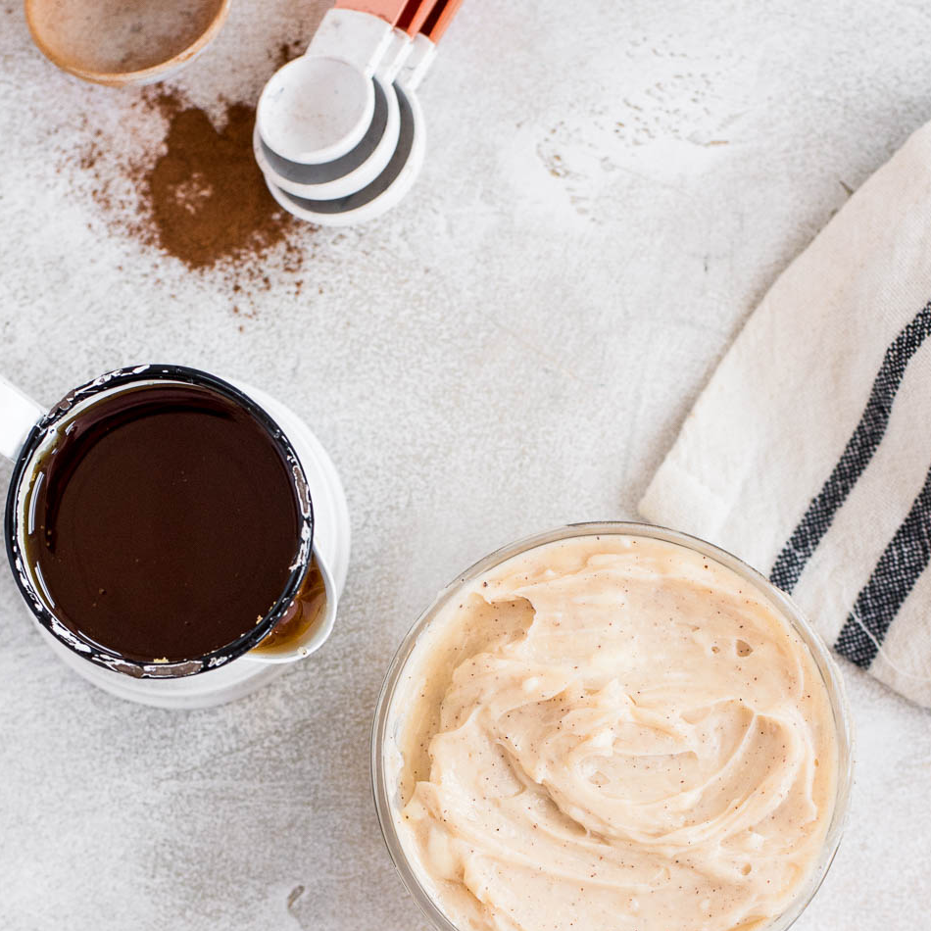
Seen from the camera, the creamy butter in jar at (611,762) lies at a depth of 37.7 centimeters.
